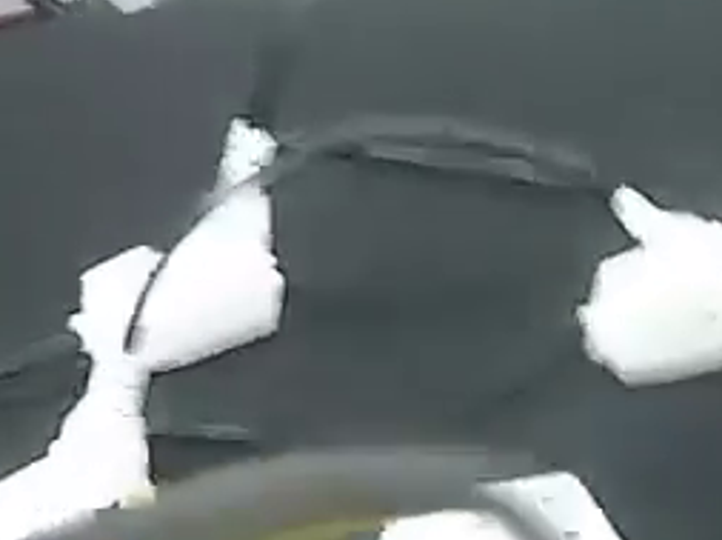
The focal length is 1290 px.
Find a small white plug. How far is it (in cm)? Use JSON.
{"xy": [686, 304], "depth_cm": 34.0}
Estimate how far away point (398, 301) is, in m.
0.374
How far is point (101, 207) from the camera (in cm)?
41.1
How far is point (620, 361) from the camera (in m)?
0.347
